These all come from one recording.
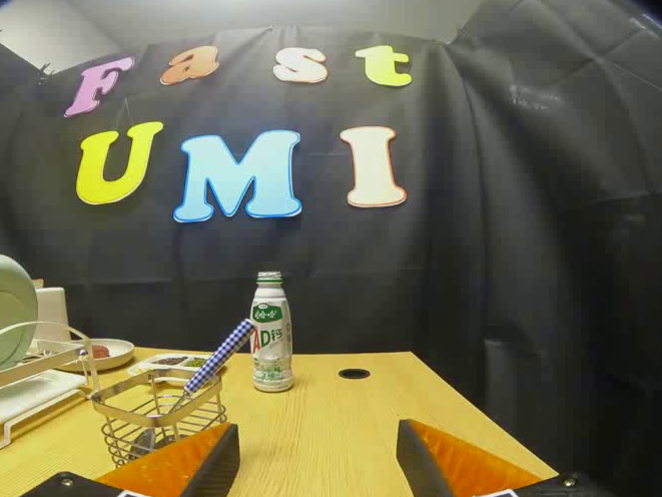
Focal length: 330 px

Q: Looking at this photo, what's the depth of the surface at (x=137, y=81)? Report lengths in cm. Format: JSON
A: {"estimate_cm": 94.5}
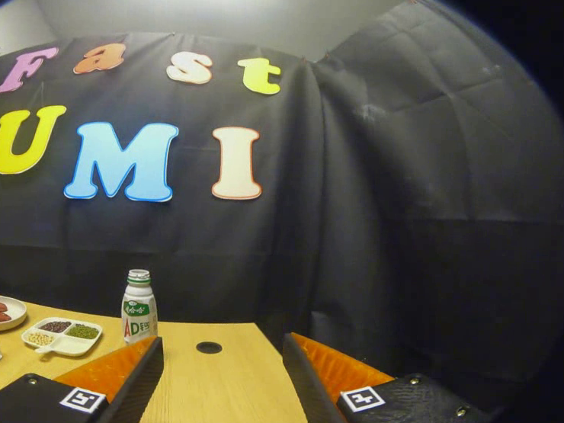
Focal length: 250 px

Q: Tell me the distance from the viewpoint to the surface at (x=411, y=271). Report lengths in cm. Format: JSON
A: {"estimate_cm": 55.2}
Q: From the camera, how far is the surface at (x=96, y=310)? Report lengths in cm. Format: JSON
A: {"estimate_cm": 54.3}
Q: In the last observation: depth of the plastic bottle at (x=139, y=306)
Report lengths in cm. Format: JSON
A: {"estimate_cm": 32.7}
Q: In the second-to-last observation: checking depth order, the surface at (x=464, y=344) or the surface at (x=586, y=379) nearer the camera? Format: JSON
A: {"estimate": "surface at (x=586, y=379)"}
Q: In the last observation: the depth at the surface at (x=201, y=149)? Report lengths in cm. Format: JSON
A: {"estimate_cm": 83.2}
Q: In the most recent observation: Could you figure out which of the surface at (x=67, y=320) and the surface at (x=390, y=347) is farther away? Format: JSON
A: {"estimate": "surface at (x=390, y=347)"}
